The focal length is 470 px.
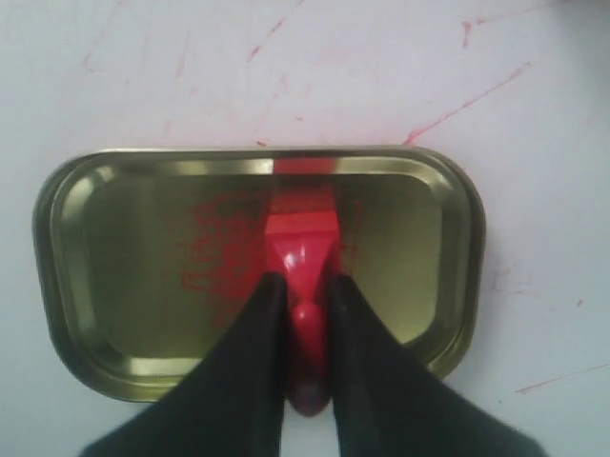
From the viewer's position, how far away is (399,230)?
6.04 inches

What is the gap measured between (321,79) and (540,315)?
0.11 m

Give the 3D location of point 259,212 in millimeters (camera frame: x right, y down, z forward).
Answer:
(-14, 1, 151)

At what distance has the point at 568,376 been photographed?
0.17 metres

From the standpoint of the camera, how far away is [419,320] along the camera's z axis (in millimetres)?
162

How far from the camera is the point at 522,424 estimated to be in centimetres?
17.5

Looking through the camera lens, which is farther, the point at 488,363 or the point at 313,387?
the point at 488,363

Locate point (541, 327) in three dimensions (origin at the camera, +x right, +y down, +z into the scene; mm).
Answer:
(83, 41, 165)

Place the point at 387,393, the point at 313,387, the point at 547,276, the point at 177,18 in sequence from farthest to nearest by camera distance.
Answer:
1. the point at 547,276
2. the point at 177,18
3. the point at 313,387
4. the point at 387,393

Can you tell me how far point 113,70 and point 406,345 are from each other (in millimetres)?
130

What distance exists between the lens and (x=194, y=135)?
146 mm

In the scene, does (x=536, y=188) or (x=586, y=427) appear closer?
(x=536, y=188)

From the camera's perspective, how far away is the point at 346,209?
151mm

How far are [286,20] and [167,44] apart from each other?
0.04 m

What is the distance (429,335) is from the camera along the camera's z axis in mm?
162

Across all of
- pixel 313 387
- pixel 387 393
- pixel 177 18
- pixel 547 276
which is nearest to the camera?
pixel 387 393

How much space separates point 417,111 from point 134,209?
94 millimetres

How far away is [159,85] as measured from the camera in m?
0.14

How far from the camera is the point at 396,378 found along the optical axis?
0.245 feet

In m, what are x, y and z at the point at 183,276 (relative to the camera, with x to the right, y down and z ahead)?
(-0.040, 0.022, 0.156)

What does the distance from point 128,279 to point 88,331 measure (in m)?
0.02

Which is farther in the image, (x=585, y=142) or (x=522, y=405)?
(x=522, y=405)

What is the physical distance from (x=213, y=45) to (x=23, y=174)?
7.3 cm
